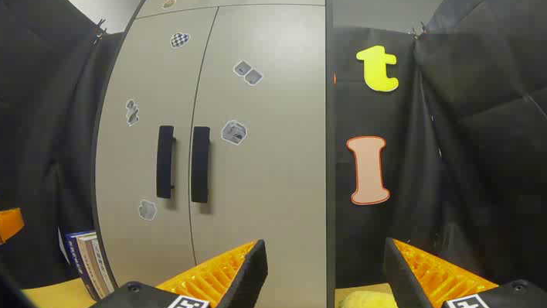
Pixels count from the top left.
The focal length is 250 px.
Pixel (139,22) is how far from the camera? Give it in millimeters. 535 mm
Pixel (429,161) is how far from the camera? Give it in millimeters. 889 mm
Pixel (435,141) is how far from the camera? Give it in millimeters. 874 mm
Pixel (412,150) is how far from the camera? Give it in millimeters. 939 mm
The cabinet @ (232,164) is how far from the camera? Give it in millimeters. 457 mm
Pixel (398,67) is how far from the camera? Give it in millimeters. 972 mm
